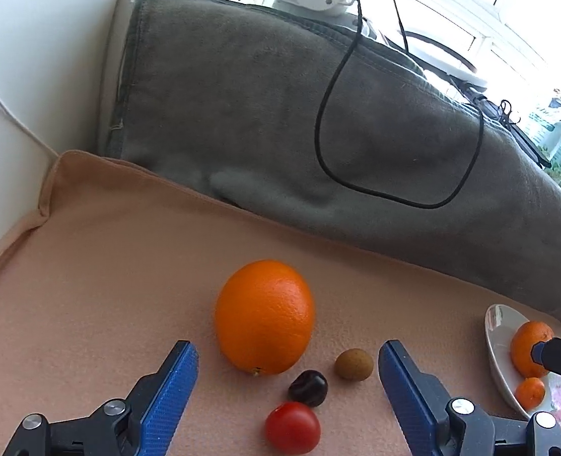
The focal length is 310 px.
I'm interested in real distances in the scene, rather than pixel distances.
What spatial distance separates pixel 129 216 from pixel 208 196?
78 millimetres

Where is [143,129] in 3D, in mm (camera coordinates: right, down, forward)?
(-132, -99, 269)

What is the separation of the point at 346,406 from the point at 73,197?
0.29 metres

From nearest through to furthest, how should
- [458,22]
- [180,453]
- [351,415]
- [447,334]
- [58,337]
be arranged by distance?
[180,453] < [58,337] < [351,415] < [447,334] < [458,22]

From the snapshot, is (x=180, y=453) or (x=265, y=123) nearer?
(x=180, y=453)

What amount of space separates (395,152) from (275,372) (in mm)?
206

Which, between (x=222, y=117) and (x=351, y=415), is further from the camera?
(x=222, y=117)

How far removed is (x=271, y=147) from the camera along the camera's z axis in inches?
10.85

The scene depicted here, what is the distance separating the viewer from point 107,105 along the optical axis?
0.26 m

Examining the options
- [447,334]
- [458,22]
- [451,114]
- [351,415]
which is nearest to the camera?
[351,415]

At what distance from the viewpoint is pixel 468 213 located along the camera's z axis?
10.75 inches

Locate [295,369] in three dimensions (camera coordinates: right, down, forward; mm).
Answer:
(10, 99, 201)

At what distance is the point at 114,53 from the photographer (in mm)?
227

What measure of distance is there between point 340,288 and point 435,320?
0.12 metres

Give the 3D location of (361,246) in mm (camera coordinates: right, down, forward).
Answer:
(84, 18, 312)

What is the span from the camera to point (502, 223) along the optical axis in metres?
0.28

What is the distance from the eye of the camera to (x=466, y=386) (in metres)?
0.23

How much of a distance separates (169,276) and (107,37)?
0.23 metres

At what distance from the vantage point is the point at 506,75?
82.5 centimetres

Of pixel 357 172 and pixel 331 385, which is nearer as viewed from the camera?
pixel 331 385

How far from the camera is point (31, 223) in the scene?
0.20 metres

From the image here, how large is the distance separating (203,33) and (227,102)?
0.228 feet

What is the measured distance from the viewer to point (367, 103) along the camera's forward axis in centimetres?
23.2
